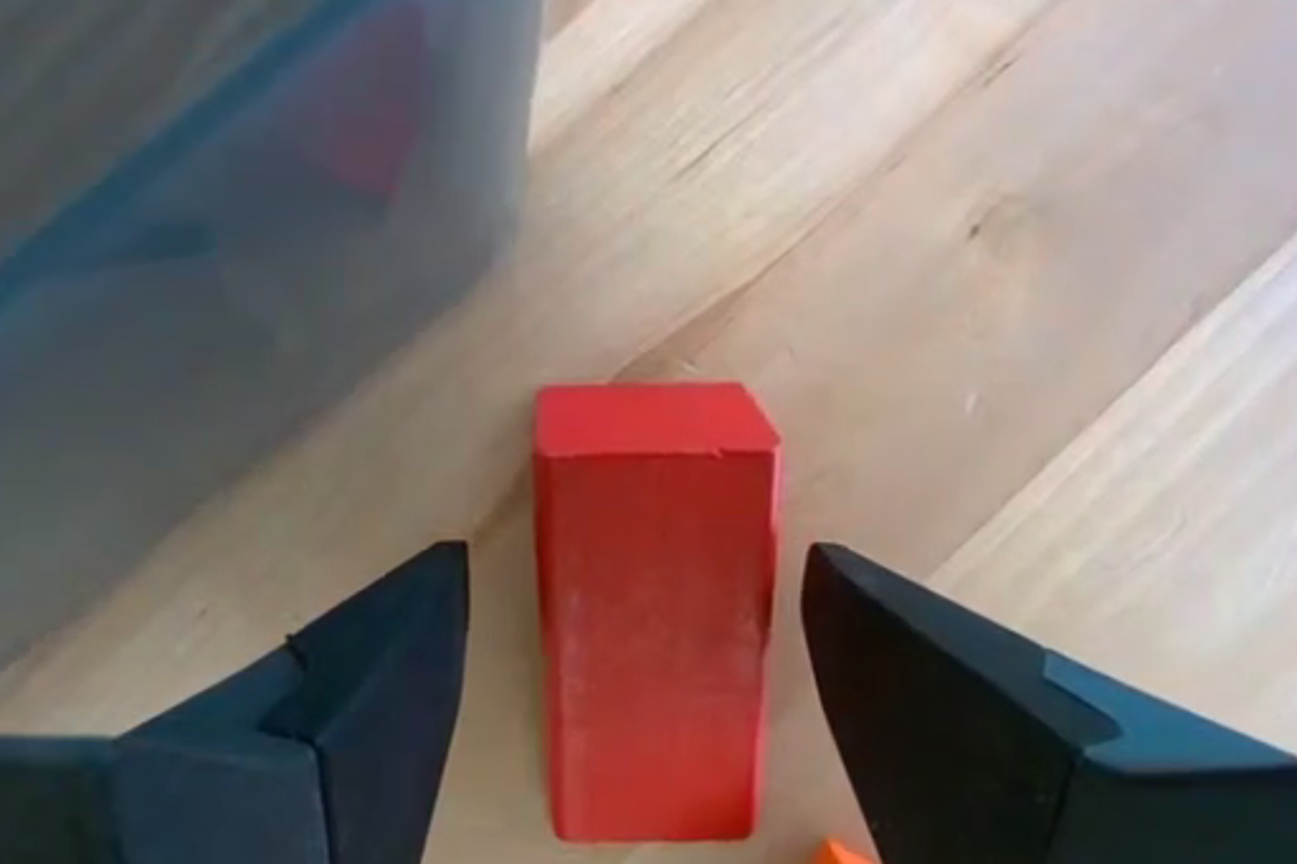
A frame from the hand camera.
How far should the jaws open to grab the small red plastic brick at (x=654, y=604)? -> About 2.9 centimetres
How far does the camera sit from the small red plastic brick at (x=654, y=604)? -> About 10.5 centimetres
